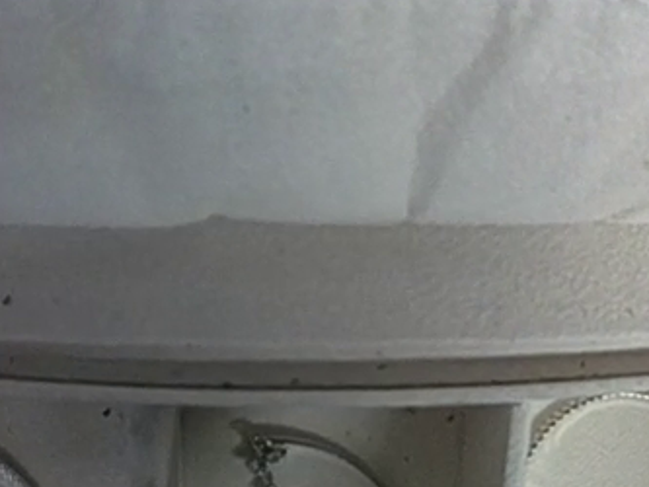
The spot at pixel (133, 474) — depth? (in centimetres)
The depth is 13.2 cm.
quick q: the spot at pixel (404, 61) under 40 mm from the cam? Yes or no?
no
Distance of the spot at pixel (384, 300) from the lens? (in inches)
The spot at pixel (384, 300) sits about 3.5 in away.
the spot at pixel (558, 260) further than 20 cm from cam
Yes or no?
no
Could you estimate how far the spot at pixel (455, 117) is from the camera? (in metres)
It's about 0.069 m away.
